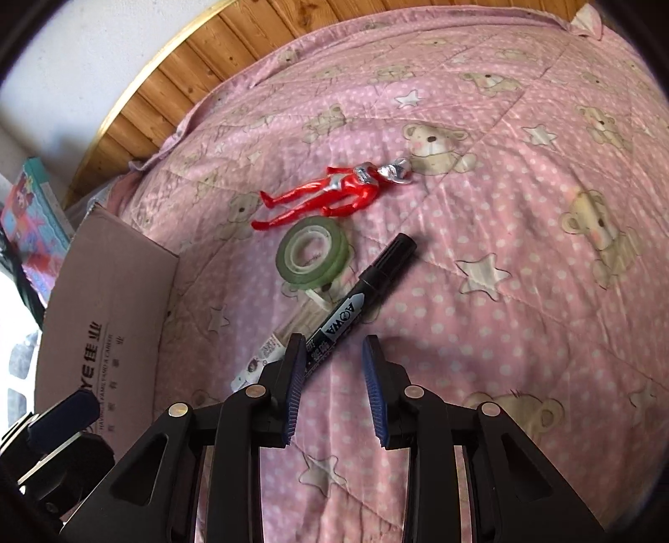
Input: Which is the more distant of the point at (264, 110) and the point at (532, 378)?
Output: The point at (264, 110).
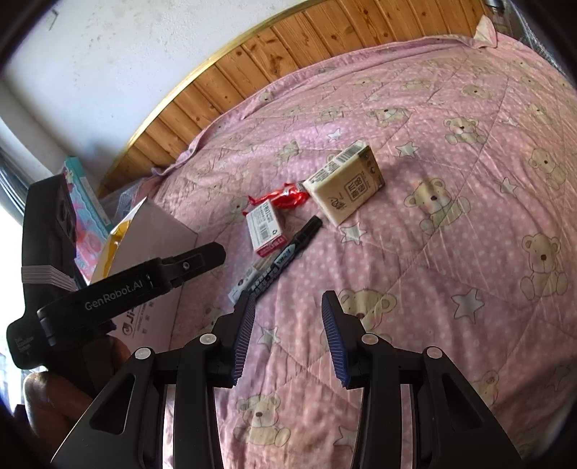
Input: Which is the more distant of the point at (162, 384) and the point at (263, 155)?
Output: The point at (263, 155).
